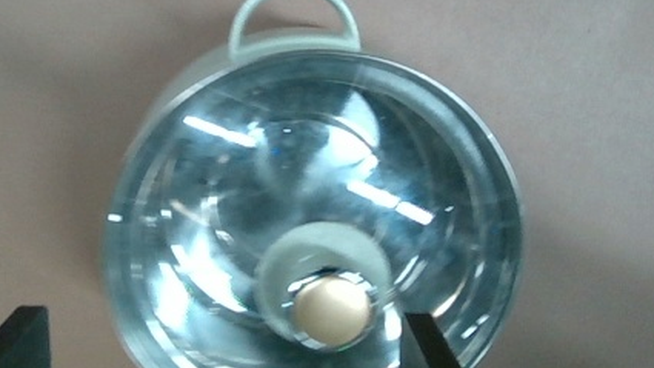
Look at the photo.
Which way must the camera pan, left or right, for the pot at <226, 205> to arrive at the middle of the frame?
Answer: left
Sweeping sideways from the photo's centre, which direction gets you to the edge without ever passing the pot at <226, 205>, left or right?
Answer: right
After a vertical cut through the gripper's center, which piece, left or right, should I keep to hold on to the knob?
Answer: right
